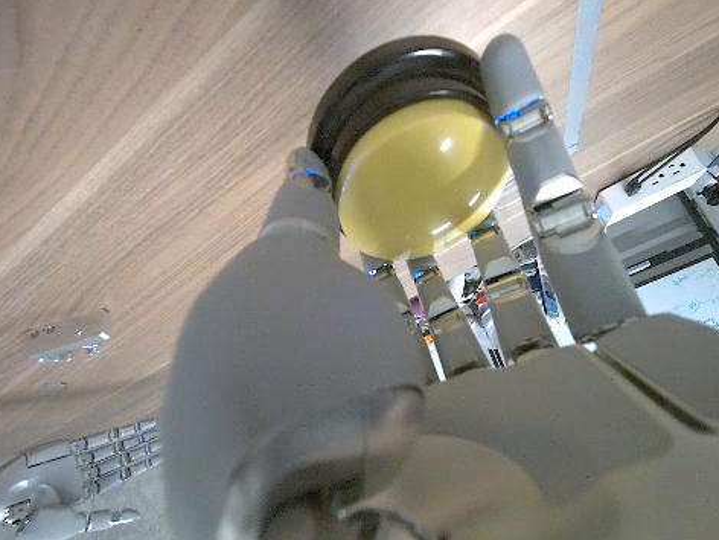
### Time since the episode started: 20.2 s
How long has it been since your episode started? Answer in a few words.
20.2 seconds

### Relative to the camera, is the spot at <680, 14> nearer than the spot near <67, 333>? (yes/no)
yes

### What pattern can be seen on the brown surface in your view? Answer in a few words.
Wood grain

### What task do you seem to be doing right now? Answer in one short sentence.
I seem to be gripping a dark and yellow object in my hand.

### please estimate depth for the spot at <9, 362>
42.9 centimetres

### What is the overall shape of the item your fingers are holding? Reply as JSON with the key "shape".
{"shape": "round"}

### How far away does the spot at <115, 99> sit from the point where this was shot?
20.3 centimetres

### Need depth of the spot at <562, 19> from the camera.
24.4 centimetres

